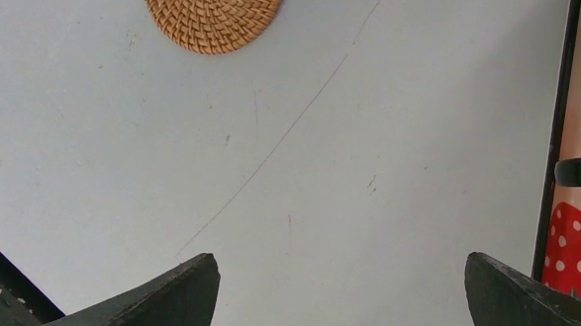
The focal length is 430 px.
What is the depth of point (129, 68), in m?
0.304
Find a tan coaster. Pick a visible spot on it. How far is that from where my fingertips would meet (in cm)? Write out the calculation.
Where the fingertips would meet: at (340, 261), depth ≈ 14.9 cm
Tan coaster: at (211, 8), depth ≈ 29.2 cm
Forward = object depth - fingertip depth = 29.2 - 14.9 = 14.3 cm
Right of the fingertips ≈ -9.0 cm
Down from the fingertips ≈ -15.8 cm
Straight-line distance = sqrt(forward^2 + right^2 + down^2) = sqrt(14.3^2 + (-9.0)^2 + (-15.8)^2) = 23.1 cm
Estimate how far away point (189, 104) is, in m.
0.302
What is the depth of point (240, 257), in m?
0.306
